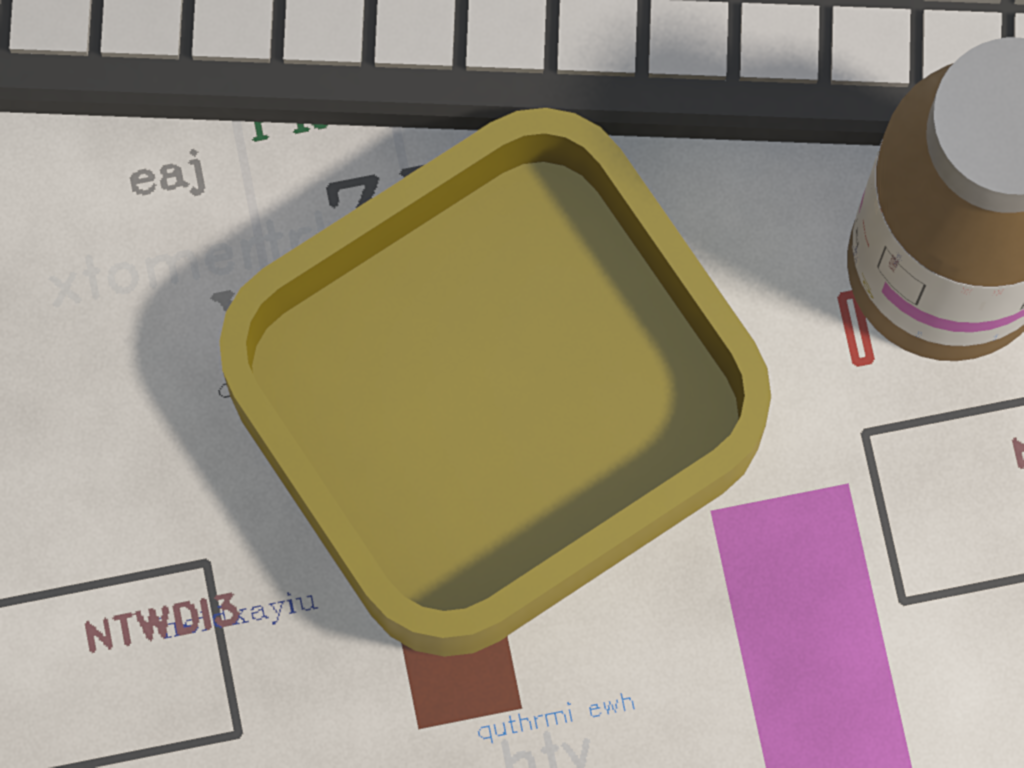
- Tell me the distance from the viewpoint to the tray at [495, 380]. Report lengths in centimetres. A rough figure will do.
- 83 centimeters
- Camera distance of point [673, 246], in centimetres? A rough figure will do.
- 82 centimeters
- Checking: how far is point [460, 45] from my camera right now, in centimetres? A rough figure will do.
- 84 centimeters
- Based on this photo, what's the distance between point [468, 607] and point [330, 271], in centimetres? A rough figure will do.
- 8 centimeters
